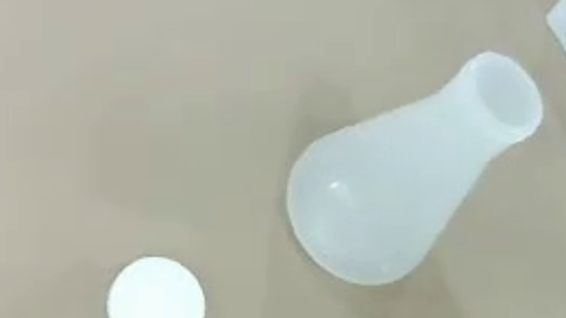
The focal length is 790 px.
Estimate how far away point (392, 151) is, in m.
0.411
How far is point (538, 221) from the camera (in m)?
0.597
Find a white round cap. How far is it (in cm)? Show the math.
Pixel: (153, 295)
Edge pixels: (107, 306), (203, 306)
Apparent size = 203 - 107 = 96 px
True size ≈ 5.3 cm
Depth = focal length * true size / apparent size = 790 * 5.3 / 96 = 43.6 cm
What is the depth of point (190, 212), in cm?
46.1
